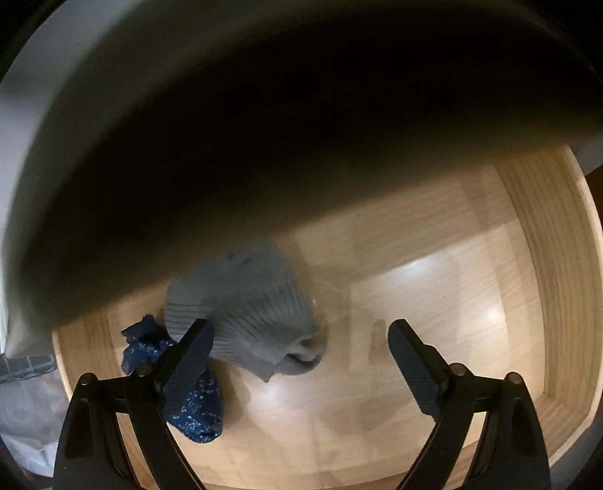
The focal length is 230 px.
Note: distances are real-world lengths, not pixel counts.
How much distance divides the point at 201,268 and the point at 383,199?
0.439 ft

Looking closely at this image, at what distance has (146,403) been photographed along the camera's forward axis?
51 millimetres

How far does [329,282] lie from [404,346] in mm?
76

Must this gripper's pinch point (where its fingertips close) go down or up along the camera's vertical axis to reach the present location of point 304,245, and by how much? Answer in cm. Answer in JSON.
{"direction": "up", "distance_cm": 4.4}

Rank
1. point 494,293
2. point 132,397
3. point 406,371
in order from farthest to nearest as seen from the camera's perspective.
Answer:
1. point 494,293
2. point 406,371
3. point 132,397

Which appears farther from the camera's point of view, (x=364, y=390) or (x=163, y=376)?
(x=364, y=390)

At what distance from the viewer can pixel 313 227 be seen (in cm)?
16.6

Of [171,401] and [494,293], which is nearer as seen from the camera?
[171,401]

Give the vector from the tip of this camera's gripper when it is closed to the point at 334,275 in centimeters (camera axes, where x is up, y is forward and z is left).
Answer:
(2.3, 3.0, -2.3)

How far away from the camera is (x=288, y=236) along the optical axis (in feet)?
0.55

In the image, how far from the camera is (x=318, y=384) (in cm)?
14.9

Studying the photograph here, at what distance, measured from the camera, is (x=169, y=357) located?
78 mm

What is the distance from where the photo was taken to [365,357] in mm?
146

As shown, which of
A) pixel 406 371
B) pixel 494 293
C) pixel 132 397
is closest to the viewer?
pixel 132 397

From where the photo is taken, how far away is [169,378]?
6.7 centimetres

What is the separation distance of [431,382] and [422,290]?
0.293ft

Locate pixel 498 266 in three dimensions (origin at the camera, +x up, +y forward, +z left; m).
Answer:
(-0.008, 0.129, -0.151)

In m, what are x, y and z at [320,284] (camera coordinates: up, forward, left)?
(-0.020, 0.159, -0.014)

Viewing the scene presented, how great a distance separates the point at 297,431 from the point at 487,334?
0.543 ft

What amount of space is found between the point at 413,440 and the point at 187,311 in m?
0.20

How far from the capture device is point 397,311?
14.5 centimetres

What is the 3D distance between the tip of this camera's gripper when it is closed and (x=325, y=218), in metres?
0.07

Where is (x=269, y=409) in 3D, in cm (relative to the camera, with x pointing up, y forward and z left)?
(-12.1, 15.3, 2.5)

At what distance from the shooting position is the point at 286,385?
0.503ft

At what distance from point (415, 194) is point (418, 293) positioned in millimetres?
72

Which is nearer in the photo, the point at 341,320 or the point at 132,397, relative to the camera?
the point at 132,397

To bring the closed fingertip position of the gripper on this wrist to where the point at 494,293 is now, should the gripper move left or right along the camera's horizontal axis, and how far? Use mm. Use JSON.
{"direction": "right", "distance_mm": 145}
